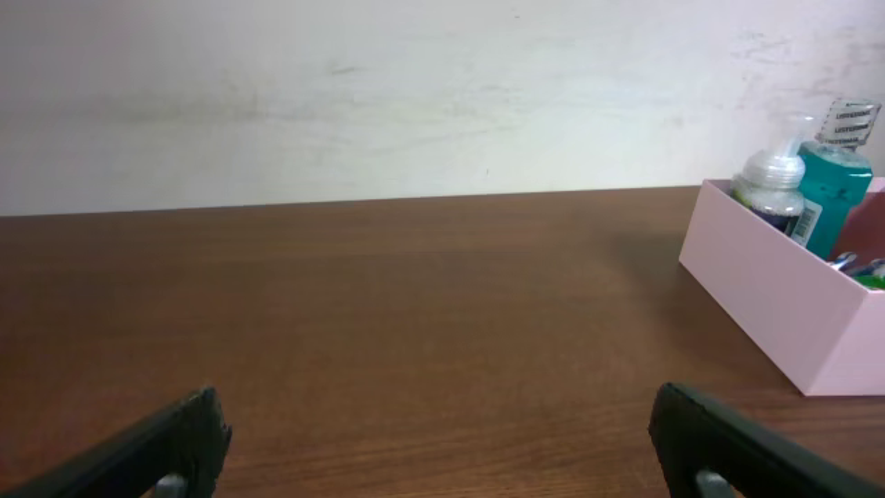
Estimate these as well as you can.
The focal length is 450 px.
Query: In 3D, how far are the fingertips from the teal Listerine mouthwash bottle at pixel x=837, y=179?
1) 31.2 inches 2) 16.6 inches 3) 58.6 inches
Result: 2
